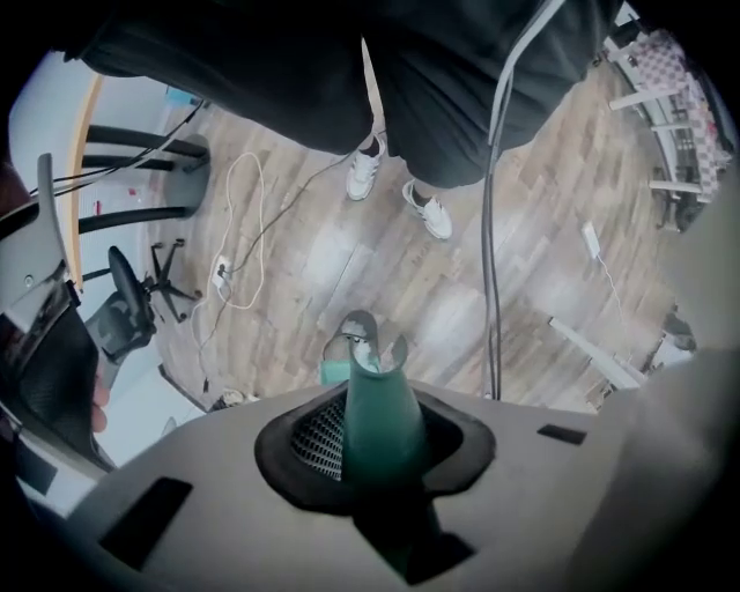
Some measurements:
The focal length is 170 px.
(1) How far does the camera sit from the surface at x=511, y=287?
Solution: Roughly 31.2in
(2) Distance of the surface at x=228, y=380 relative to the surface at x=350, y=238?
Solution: Roughly 65.5in
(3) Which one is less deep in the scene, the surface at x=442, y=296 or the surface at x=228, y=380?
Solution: The surface at x=442, y=296
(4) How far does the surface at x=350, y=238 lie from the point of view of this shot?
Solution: Roughly 30.0in
